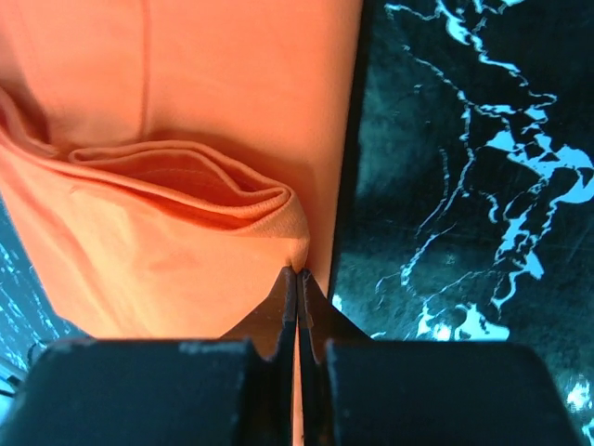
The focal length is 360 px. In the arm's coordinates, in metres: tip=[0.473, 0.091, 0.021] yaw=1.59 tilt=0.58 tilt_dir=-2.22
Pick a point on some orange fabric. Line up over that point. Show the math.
Orange fabric: pixel (168, 127)
Spot straight below the gripper: (310, 257)
Gap right in the image ≈ -0.063 m
Gap up in the image ≈ 0.051 m
Image right, in the arm's axes = (cos(yaw), sin(yaw)) = (cos(1.59), sin(1.59)) = (-0.019, 1.000)
Image up, in the arm's axes = (-sin(yaw), cos(yaw)) = (-1.000, -0.019)
Move = gap right · image right + gap up · image up = -0.063 · (-0.019, 1.000) + 0.051 · (-1.000, -0.019) = (-0.050, -0.064) m
New position = tip + move = (0.473, 0.091) + (-0.050, -0.064) = (0.423, 0.027) m
Distance to move = √((-0.050)² + (-0.064)²) = 0.081 m
Lined up before moving (within 0.02 m)? 0.081 ≥ 0.02, so no
